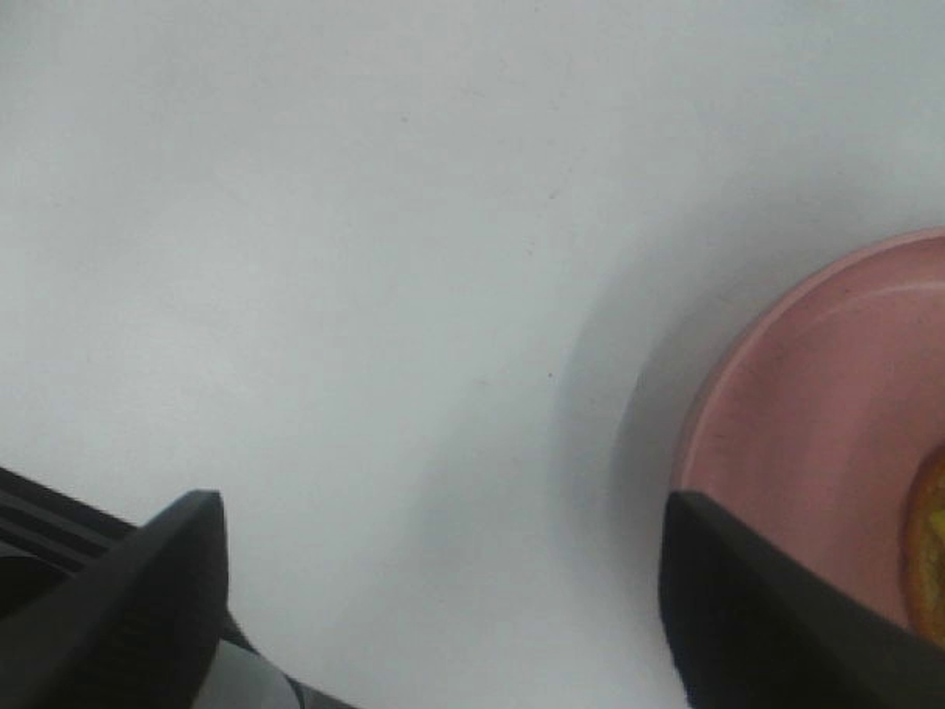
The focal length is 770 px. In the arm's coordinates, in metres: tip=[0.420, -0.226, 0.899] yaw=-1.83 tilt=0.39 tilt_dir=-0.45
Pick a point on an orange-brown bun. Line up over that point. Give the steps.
Orange-brown bun: pixel (930, 544)
Going straight down, the gripper lands at: (403, 442)
Gap right in the picture ≈ 0.161 m
Gap up in the picture ≈ -0.028 m
Picture right, in the arm's axes = (cos(yaw), sin(yaw)) = (cos(-1.83), sin(-1.83)) = (-0.256, -0.967)
Picture up, in the arm's axes = (-sin(yaw), cos(yaw)) = (0.967, -0.256)
Move = gap right * picture right + gap up * picture up = 0.161 * (-0.256, -0.967) + (-0.028) * (0.967, -0.256) = (-0.068, -0.149) m
Target = tip + move = (0.420, -0.226) + (-0.068, -0.149) = (0.352, -0.375) m
Distance to move = sqrt((-0.068)^2 + (-0.149)^2) = 0.164 m
Lined up to begin with (within 0.02 m)? 0.164 >= 0.02, so no
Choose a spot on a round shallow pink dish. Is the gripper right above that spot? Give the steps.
Round shallow pink dish: pixel (822, 420)
Going straight down, the gripper lands at: (403, 442)
Gap right in the picture ≈ 0.145 m
Gap up in the picture ≈ 0.008 m
Picture right, in the arm's axes = (cos(yaw), sin(yaw)) = (cos(-1.83), sin(-1.83)) = (-0.256, -0.967)
Picture up, in the arm's axes = (-sin(yaw), cos(yaw)) = (0.967, -0.256)
Move = gap right * picture right + gap up * picture up = 0.145 * (-0.256, -0.967) + 0.008 * (0.967, -0.256) = (-0.029, -0.142) m
Target = tip + move = (0.420, -0.226) + (-0.029, -0.142) = (0.391, -0.368) m
Distance to move = sqrt((-0.029)^2 + (-0.142)^2) = 0.145 m
Lined up (within 0.02 m)? 0.145 >= 0.02, so no
